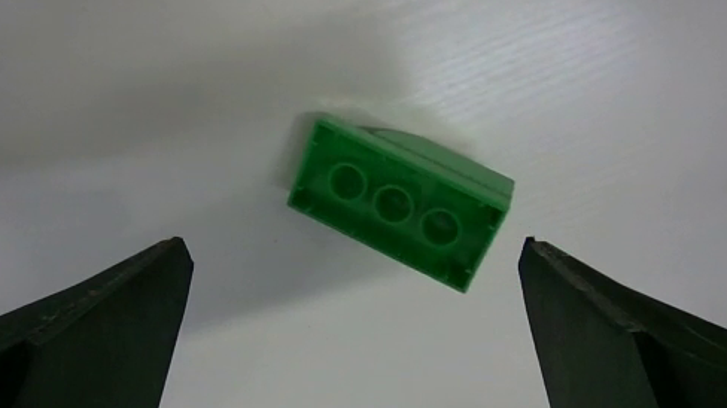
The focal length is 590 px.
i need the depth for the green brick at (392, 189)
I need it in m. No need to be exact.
0.18
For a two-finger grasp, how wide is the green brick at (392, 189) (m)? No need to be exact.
0.04
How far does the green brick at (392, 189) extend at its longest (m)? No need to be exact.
0.06
